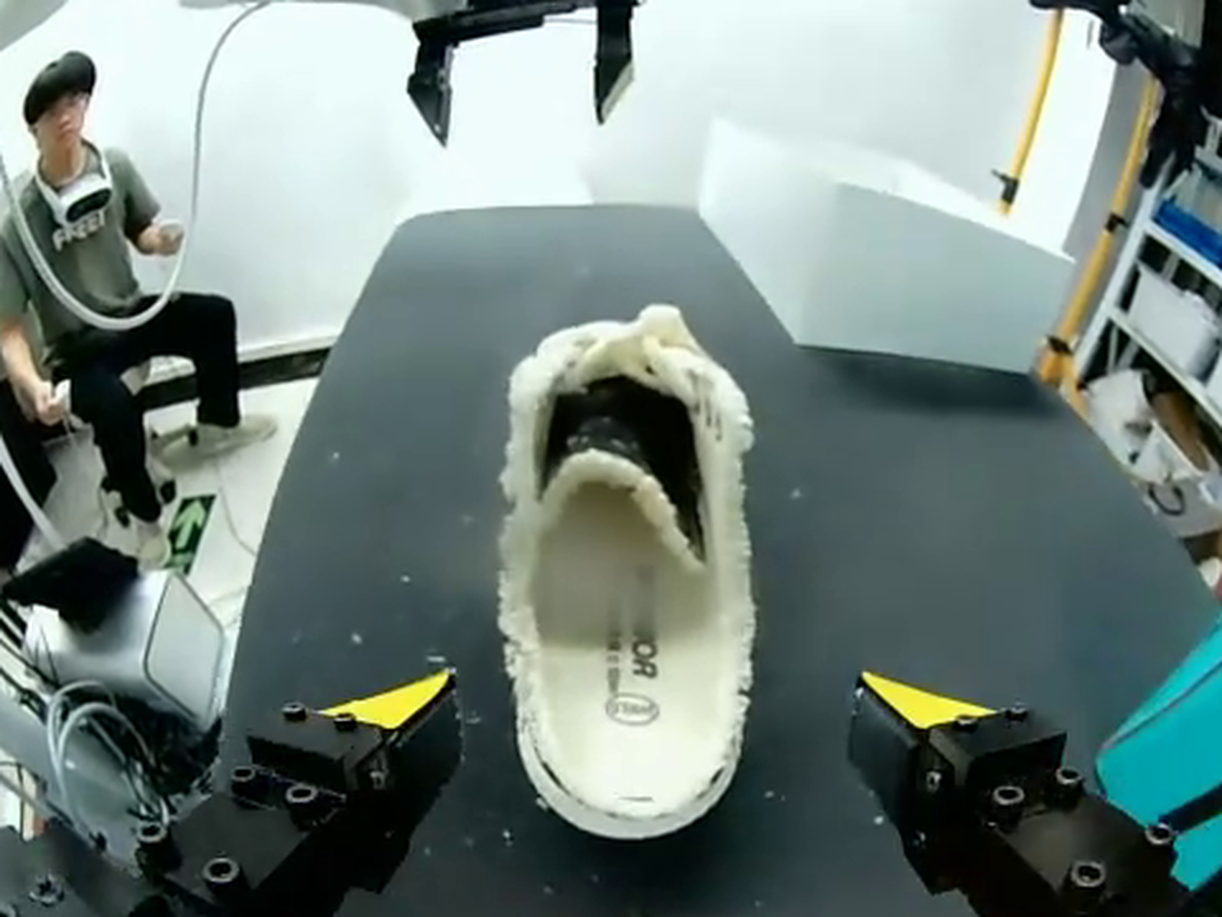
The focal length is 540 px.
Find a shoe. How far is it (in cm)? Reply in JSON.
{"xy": [619, 528], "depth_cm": 20.9}
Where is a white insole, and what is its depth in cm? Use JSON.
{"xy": [619, 655], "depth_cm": 18.3}
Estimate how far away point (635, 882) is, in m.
0.146
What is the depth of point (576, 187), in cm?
124.1
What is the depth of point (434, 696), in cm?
9.3
